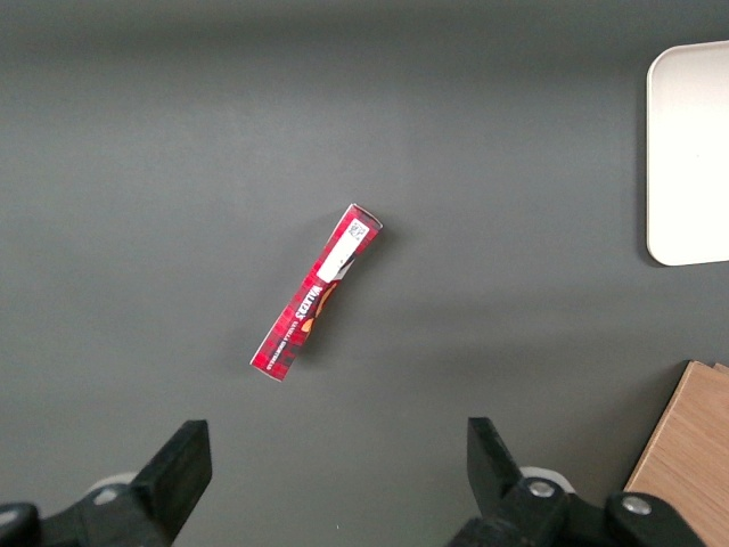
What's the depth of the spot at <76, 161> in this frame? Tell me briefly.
0.538 m.
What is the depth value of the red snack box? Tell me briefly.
The red snack box sits about 0.500 m away.
